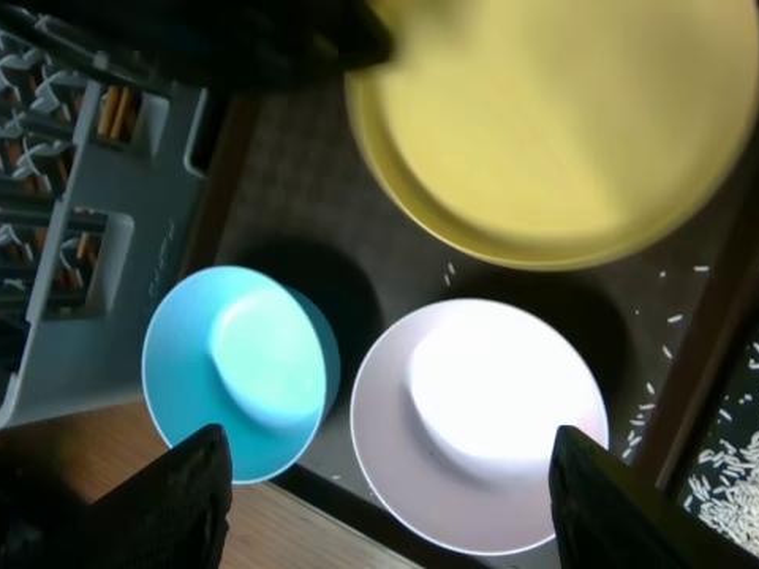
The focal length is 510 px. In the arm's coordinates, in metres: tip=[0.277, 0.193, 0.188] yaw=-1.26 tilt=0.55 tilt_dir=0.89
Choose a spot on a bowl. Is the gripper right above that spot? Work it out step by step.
Bowl: pixel (475, 380)
Going straight down, the gripper lands at: (498, 357)
Error right in the image ≈ -0.013 m
Error up in the image ≈ -0.013 m
Image right, in the arm's axes = (cos(yaw), sin(yaw)) = (cos(-1.26), sin(-1.26)) = (0.306, -0.952)
Image up, in the arm's axes = (-sin(yaw), cos(yaw)) = (0.952, 0.306)
Move = error right × image right + error up × image up = -0.013 × (0.306, -0.952) + (-0.013) × (0.952, 0.306) = (-0.016, 0.008) m
Target = tip + move = (0.277, 0.193) + (-0.016, 0.008) = (0.261, 0.201) m
Distance to move = √((-0.016)² + 0.008²) = 0.018 m
Lined up (within 0.02 m)? 0.018 < 0.02, so yes
